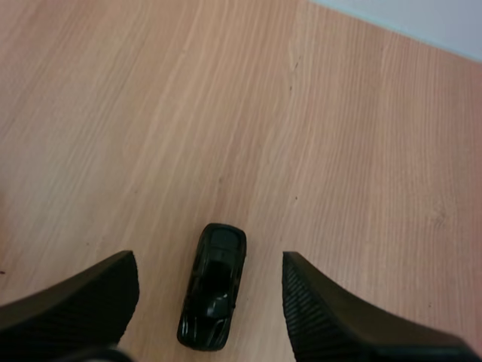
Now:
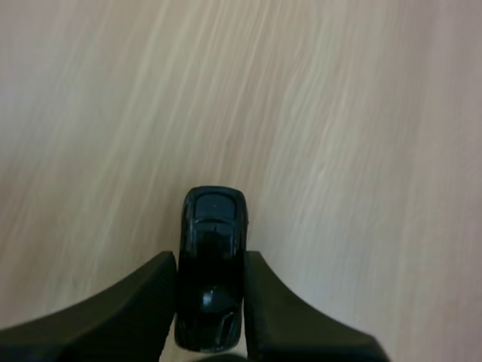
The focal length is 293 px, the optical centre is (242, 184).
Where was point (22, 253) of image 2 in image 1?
[52, 269]
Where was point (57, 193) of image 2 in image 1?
[83, 220]
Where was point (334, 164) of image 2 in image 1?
[305, 196]
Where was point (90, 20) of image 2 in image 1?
[114, 88]
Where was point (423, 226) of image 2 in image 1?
[380, 245]
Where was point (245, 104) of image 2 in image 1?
[233, 150]
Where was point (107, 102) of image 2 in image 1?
[125, 149]
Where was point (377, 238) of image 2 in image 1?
[343, 256]
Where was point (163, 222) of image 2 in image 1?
[168, 243]
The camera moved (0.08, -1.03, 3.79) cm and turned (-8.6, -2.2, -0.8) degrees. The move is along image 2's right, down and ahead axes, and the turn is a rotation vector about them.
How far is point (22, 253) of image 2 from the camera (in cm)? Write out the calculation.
Same point in image 1: (52, 269)
Lens distortion: small
With the camera's turn undone = (52, 269) rotated by (8.6, 2.2, 0.8) degrees = (72, 219)
Parallax in x = 72 - 22 = 50 px
Pixels from centre = 72 - 242 = -170 px
Depth = (focal length · move right - pixels from centre · move ahead) / parallax = (293 · 0.08 - (-170) · 3.79) / 50 = (23.44 - (-644.3)) / 50 = 667.74 / 50 = 13.4 cm
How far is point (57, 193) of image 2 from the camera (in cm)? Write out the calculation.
Same point in image 1: (83, 220)
Lens distortion: small
With the camera's turn undone = (83, 220) rotated by (8.6, 2.2, 0.8) degrees = (98, 173)
Parallax in x = 98 - 57 = 41 px
Pixels from centre = 98 - 242 = -144 px
Depth = (focal length · move right - pixels from centre · move ahead) / parallax = (293 · 0.08 - (-144) · 3.79) / 41 = (23.44 - (-545.76)) / 41 = 569.2 / 41 = 13.9 cm
